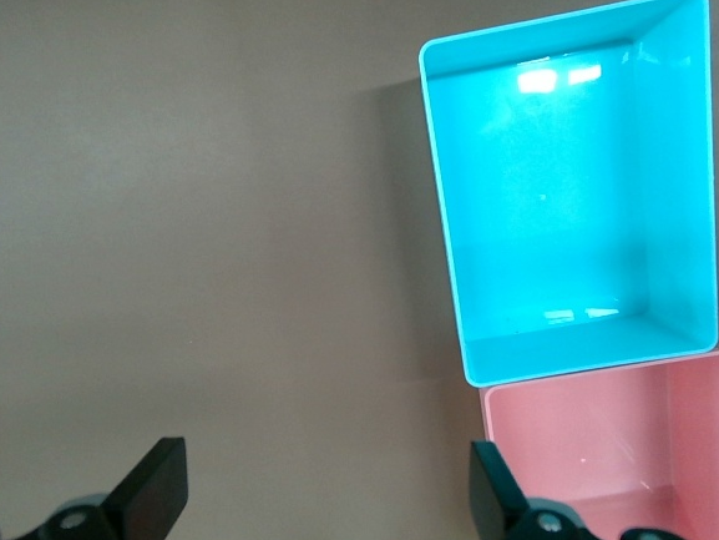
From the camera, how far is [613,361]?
1.489 feet

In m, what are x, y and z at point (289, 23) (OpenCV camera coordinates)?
(-0.072, -0.256, 0.502)

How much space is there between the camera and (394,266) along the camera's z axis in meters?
0.54

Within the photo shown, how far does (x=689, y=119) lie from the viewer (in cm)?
43.0

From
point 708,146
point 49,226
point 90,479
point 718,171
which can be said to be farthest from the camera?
point 90,479

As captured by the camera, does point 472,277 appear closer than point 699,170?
No

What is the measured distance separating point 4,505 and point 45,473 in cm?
7.5

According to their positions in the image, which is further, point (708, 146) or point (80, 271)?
point (80, 271)

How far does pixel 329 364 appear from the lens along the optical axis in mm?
568

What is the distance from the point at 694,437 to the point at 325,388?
421 mm

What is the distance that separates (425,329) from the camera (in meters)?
0.56

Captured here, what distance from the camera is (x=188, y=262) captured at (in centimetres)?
55.3

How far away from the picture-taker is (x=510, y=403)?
569 millimetres

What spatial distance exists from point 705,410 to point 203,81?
25.20 inches

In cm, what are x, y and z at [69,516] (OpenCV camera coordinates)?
(-6.4, 5.5, 10.6)

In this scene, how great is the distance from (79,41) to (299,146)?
0.26 meters

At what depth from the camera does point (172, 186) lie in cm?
53.8

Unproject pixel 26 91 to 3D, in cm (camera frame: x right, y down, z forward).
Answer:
(-36.2, -19.4, 52.6)

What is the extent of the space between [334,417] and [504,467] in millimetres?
473

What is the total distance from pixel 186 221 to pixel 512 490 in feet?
1.64

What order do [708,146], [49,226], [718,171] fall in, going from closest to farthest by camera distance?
1. [708,146]
2. [718,171]
3. [49,226]

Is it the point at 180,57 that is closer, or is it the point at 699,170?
the point at 699,170

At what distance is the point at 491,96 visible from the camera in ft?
1.67
